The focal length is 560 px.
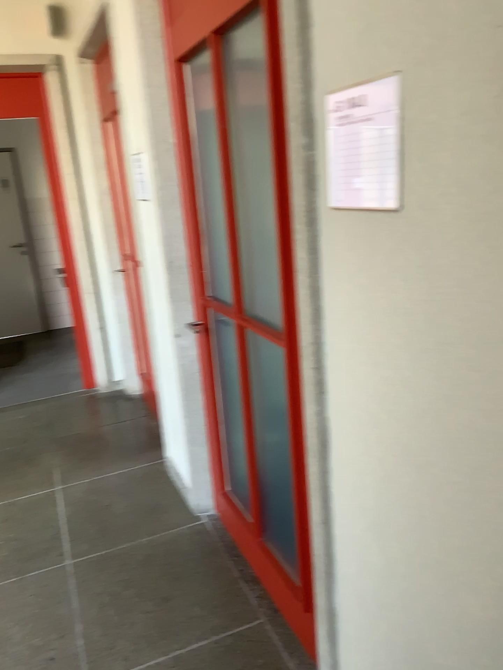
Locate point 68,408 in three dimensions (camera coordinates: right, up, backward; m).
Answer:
(-1.35, -0.60, -4.12)

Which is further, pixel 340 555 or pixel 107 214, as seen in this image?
pixel 107 214

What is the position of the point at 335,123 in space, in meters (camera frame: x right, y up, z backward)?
(0.16, 0.39, -1.06)

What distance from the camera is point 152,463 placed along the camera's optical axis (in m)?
3.23

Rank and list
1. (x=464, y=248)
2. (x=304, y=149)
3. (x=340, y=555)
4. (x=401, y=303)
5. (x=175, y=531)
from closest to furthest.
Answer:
1. (x=464, y=248)
2. (x=401, y=303)
3. (x=304, y=149)
4. (x=340, y=555)
5. (x=175, y=531)

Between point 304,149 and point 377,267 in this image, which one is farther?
point 304,149

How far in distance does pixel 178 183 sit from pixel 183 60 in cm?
45

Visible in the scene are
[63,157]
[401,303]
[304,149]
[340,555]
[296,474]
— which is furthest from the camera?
[63,157]

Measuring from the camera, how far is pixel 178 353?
2.58 metres

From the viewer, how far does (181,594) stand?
2178mm

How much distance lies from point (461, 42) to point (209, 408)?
1976mm

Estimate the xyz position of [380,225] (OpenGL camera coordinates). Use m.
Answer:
(0.23, 0.18, -1.00)

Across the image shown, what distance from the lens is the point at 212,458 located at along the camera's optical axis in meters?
2.55

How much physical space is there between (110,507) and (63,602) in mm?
636

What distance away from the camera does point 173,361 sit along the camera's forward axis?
2670 mm

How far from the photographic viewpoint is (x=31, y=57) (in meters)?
3.75

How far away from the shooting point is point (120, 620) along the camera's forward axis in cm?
207

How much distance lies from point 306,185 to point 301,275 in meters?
0.25

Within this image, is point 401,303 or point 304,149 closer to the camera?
point 401,303

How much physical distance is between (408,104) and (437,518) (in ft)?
2.30

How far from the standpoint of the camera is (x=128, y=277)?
13.5 ft

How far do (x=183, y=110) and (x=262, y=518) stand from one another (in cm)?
160

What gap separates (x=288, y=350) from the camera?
5.42ft
